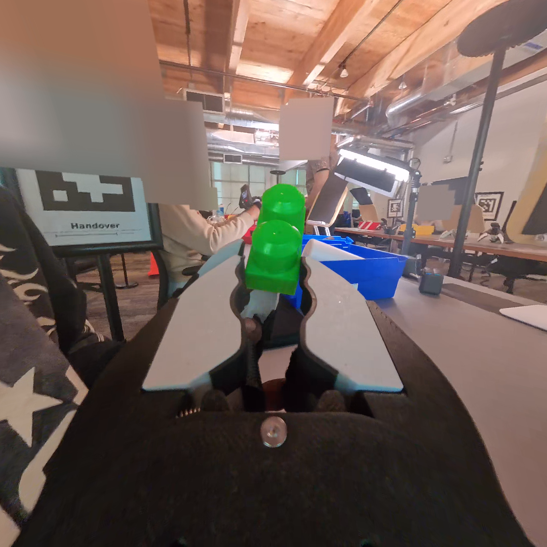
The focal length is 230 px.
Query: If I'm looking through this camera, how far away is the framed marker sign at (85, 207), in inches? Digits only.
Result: 18.5
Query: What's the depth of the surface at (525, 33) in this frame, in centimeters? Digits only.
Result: 120.5
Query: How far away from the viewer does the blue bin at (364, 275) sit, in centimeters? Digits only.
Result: 49.8
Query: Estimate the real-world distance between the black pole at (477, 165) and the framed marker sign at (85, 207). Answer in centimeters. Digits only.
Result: 190.7
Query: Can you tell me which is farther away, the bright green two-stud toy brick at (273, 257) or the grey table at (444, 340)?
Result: grey table
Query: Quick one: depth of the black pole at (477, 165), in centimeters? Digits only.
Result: 137.2
